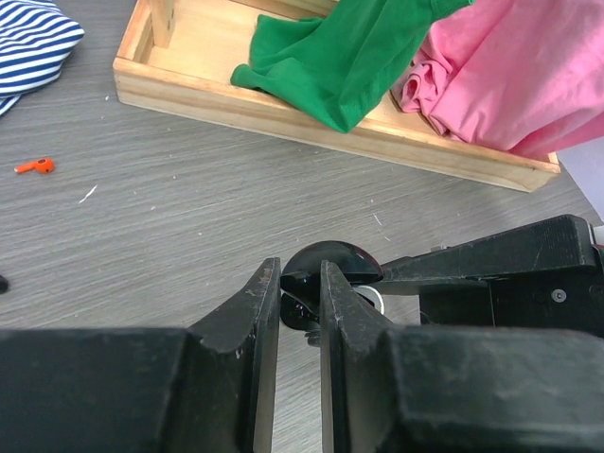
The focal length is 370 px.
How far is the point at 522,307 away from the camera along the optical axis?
0.170m

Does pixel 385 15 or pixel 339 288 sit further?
pixel 385 15

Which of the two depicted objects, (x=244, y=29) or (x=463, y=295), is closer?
(x=463, y=295)

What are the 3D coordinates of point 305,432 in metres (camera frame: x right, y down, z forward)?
(0.003, 0.182, 0.324)

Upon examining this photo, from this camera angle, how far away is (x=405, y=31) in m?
0.293

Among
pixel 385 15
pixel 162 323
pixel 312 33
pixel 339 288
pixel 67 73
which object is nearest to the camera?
pixel 339 288

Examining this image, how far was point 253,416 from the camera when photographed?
0.217ft

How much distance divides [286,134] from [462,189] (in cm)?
25.2

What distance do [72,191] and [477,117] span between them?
495 mm

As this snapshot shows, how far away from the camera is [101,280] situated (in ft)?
1.080

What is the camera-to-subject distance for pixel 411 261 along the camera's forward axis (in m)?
0.175

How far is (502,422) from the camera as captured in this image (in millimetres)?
30

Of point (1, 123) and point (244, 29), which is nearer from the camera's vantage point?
point (1, 123)

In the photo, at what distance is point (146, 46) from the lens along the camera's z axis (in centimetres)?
42.1

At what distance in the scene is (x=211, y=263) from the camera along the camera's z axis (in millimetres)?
364

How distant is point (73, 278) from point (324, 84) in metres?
0.333

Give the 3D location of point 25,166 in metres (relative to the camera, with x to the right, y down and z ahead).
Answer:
(-0.261, -0.056, 0.345)

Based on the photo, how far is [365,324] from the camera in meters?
0.084

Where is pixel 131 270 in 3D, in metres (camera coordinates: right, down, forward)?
(-0.157, 0.041, 0.340)

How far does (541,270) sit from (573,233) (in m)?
0.019

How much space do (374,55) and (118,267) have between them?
29.9 cm

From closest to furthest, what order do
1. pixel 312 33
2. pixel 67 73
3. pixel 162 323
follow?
pixel 162 323, pixel 67 73, pixel 312 33

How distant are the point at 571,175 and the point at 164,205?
66.5 cm
